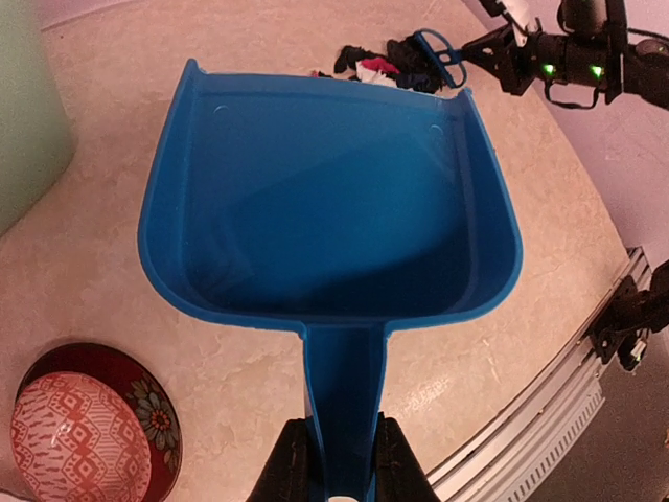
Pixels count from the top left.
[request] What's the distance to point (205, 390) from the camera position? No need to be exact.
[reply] 29cm
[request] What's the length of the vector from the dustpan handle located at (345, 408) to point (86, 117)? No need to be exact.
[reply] 42cm
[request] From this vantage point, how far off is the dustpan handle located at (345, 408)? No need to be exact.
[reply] 8cm
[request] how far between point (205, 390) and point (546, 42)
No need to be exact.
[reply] 50cm
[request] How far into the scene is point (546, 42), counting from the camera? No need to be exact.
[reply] 32cm
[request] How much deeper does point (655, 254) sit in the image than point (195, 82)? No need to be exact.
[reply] 44cm
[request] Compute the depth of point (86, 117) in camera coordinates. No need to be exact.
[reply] 33cm
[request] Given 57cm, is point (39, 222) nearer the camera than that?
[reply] yes
